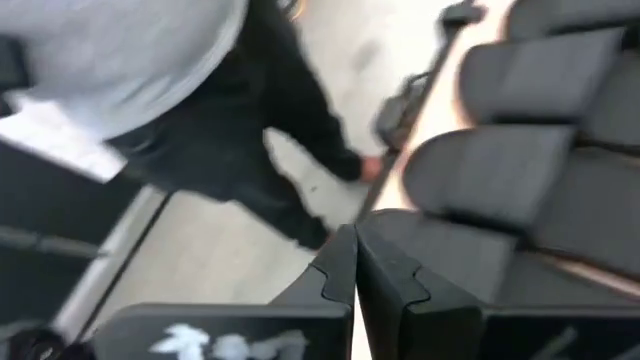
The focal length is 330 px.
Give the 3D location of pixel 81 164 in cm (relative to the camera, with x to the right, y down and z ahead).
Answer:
(-135.8, -9.9, 181.2)

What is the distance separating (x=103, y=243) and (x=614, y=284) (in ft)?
7.70

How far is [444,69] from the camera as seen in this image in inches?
15.94

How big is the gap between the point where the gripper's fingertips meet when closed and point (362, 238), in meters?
0.02

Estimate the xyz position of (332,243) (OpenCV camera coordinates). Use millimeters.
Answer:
(3, 17, 87)

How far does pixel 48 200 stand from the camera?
174.7 cm

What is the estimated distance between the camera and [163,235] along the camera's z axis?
1.83 m

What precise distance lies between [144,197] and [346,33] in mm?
1588

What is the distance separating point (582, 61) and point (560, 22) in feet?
0.21

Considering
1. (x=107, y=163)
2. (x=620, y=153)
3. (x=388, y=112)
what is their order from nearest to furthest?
(x=620, y=153) → (x=388, y=112) → (x=107, y=163)

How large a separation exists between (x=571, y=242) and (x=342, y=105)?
1.45 metres

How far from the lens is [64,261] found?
1.85 m

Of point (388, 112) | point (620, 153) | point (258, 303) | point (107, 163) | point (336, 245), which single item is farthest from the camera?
point (107, 163)

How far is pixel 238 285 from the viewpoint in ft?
4.68

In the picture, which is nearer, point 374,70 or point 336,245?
point 336,245

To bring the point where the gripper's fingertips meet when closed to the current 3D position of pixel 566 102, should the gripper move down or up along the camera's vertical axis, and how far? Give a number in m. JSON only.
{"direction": "up", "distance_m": 0.085}

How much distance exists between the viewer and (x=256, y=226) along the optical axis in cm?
152.4

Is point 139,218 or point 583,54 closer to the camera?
point 583,54

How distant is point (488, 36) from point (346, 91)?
51.56 inches

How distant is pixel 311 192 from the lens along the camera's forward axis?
1423 mm

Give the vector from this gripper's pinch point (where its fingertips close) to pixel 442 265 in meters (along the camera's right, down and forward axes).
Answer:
(0.089, 0.050, 0.155)

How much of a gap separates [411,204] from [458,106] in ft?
0.44

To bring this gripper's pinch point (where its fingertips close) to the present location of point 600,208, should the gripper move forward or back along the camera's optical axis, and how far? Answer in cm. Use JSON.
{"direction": "forward", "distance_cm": 14.2}

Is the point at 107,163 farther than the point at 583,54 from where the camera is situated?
Yes

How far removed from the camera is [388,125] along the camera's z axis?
13.87 inches

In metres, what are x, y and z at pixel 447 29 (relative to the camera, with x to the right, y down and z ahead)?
(0.171, -0.207, 0.435)

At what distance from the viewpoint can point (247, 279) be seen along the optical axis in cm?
141.8
